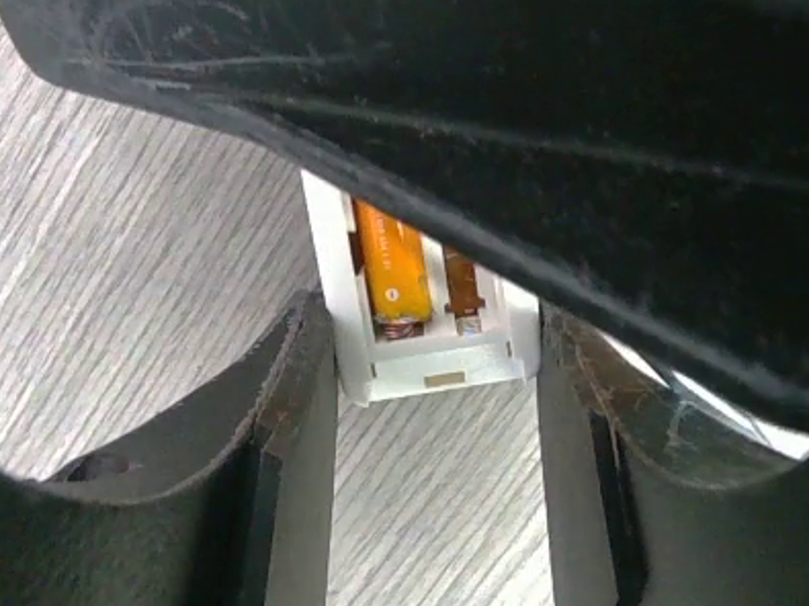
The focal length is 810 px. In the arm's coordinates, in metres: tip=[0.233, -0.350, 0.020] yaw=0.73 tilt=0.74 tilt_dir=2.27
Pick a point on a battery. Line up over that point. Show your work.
Battery: pixel (390, 244)
Going straight down, the gripper lands at: (440, 315)
Error right in the image ≈ -0.009 m
Error up in the image ≈ 0.016 m
Image right, in the arm's axes = (cos(yaw), sin(yaw)) = (cos(0.73), sin(0.73)) = (0.745, 0.667)
Image up, in the arm's axes = (-sin(yaw), cos(yaw)) = (-0.667, 0.745)
Move = error right × image right + error up × image up = -0.009 × (0.745, 0.667) + 0.016 × (-0.667, 0.745) = (-0.017, 0.006) m
Target = tip + move = (0.233, -0.350) + (-0.017, 0.006) = (0.216, -0.344) m
Distance to move = √((-0.017)² + 0.006²) = 0.018 m
Lined up already (within 0.02 m)? 0.018 < 0.02, so yes
